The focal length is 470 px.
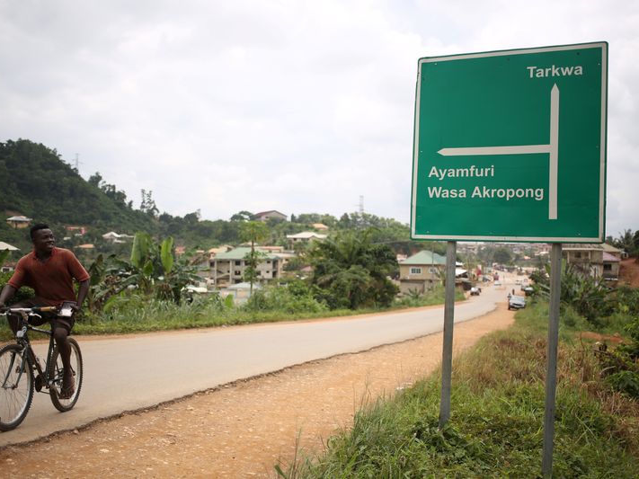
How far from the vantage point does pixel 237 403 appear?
5.77m

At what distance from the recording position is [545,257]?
7526cm

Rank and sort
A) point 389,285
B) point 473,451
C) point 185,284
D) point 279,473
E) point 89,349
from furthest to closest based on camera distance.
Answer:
1. point 389,285
2. point 185,284
3. point 89,349
4. point 473,451
5. point 279,473

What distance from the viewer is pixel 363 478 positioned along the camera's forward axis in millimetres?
3304

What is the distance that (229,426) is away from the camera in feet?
16.1

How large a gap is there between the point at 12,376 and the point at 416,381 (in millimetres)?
4653

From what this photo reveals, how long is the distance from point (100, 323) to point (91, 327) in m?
0.57

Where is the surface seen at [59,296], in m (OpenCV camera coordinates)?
(-2.65, 0.58, 4.85)

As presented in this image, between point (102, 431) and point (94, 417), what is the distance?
1.36ft

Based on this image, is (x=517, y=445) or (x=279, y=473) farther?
(x=517, y=445)

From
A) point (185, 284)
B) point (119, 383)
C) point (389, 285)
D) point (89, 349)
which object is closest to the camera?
point (119, 383)

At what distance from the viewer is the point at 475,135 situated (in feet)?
12.4

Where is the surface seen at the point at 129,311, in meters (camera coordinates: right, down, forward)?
(-4.94, 1.88, 12.38)

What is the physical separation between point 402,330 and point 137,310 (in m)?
7.99

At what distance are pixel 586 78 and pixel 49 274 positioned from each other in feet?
16.8

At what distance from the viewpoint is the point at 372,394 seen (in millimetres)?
6581

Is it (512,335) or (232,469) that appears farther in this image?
(512,335)

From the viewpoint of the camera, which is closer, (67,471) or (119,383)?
(67,471)

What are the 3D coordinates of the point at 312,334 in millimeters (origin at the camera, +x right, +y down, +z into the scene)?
(-190, 2541, 12626)

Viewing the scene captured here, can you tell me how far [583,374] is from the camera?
6935mm

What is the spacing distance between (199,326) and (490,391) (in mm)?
8720

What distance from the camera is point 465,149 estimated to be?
12.4 feet

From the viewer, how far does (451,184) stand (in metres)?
3.80
